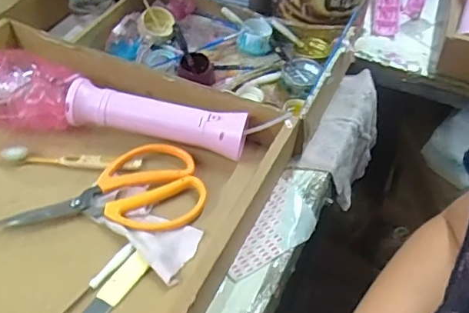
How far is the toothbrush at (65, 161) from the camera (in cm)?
50.1
